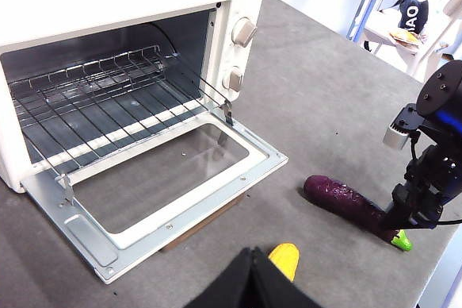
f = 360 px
- I need the approach-axis distance from the fingertips to the eggplant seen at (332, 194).
(1) 226 mm
(2) 365 mm
- (2) 365 mm
- Would you need to slide right to line up with the eggplant?
(1) No
(2) Yes
- (2) Yes
